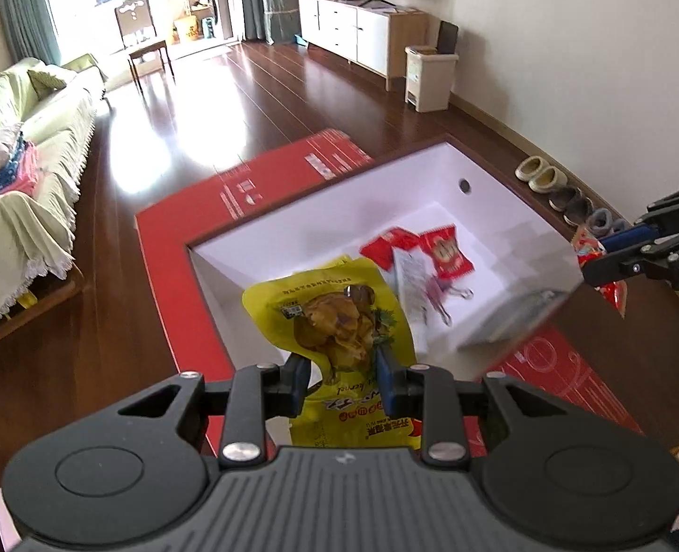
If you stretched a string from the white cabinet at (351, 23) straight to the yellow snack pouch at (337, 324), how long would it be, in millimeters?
2637 millimeters

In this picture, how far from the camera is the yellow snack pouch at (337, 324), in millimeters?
149 millimeters

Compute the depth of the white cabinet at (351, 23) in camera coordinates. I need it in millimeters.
2047 millimeters

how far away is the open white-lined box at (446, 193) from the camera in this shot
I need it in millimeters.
469 millimeters

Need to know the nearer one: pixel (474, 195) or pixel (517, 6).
pixel (474, 195)

